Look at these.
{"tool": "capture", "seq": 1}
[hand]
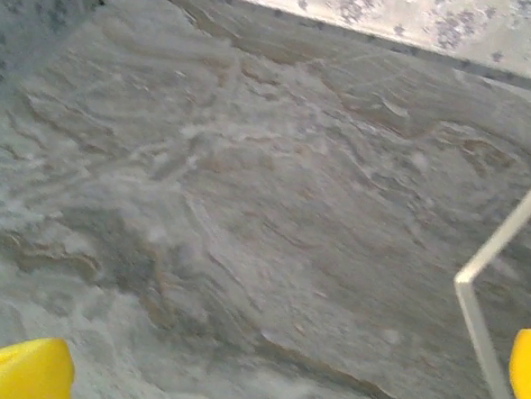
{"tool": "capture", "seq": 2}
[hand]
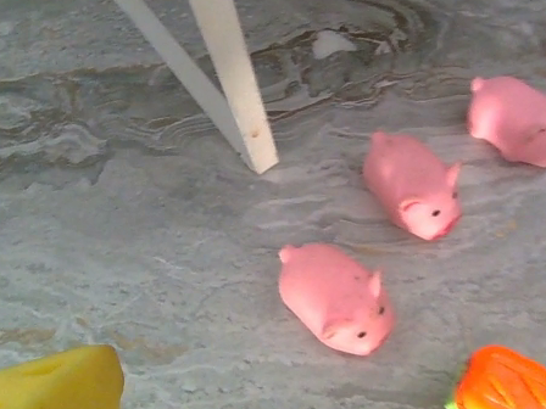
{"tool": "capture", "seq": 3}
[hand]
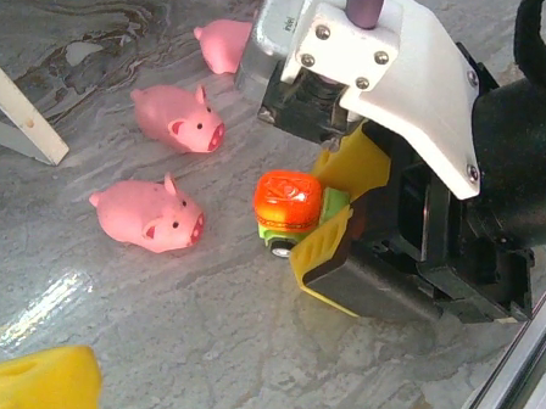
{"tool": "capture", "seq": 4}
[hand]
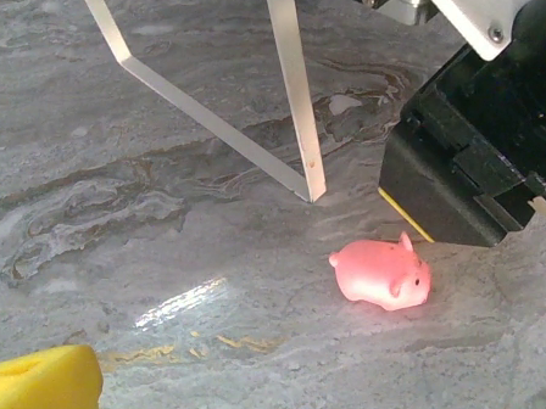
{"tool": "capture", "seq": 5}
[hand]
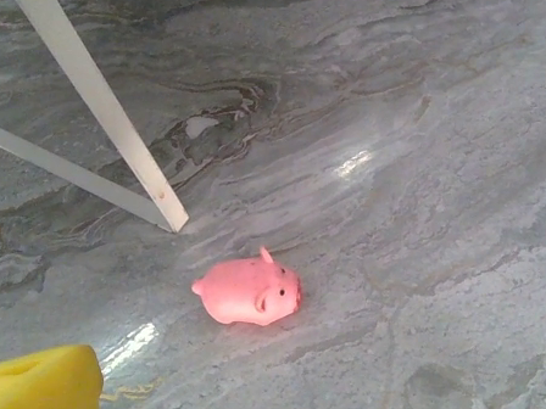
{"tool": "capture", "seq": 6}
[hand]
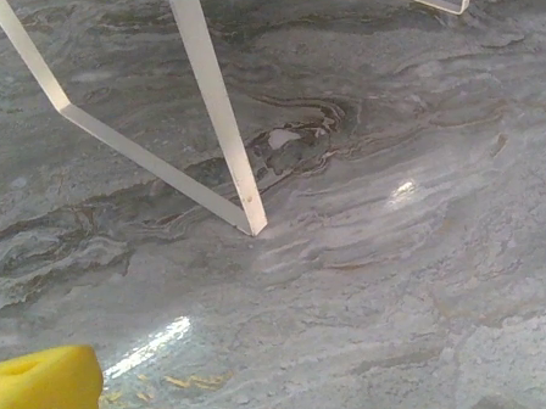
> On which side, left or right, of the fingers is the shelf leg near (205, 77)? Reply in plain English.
I'm going with left.
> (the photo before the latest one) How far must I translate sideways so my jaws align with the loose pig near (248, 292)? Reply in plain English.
It's 0.039 m to the left.
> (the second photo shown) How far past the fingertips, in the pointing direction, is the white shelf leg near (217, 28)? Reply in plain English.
That'd be 0.073 m.
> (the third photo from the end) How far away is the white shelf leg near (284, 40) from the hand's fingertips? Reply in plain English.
The gap is 0.134 m.
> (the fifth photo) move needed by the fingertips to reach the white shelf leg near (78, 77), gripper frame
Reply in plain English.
It's 0.096 m to the left, 0.032 m up and 0.109 m forward.
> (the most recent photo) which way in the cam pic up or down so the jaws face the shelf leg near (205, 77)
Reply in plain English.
Go up to aim at the shelf leg near (205, 77).
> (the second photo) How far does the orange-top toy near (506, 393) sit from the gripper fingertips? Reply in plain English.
About 0.081 m straight-line.
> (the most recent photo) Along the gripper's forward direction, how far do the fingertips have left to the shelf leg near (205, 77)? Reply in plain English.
About 0.126 m, forward only.
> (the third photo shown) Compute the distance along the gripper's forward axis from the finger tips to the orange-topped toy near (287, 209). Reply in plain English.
Roughly 0.112 m ahead of the tips.
